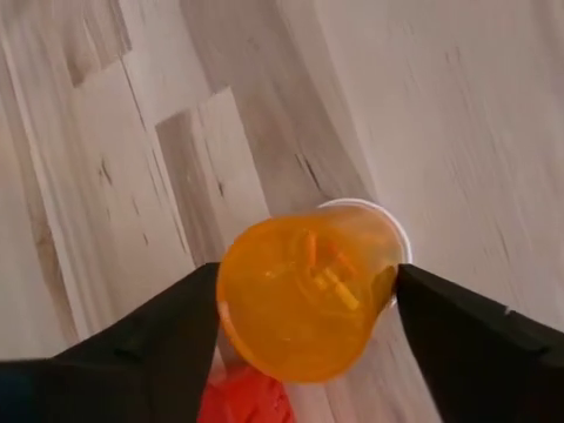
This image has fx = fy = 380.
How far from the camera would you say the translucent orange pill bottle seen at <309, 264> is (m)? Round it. I'd estimate 0.09 m.
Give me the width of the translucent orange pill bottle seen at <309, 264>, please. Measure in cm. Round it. Approximately 4 cm.
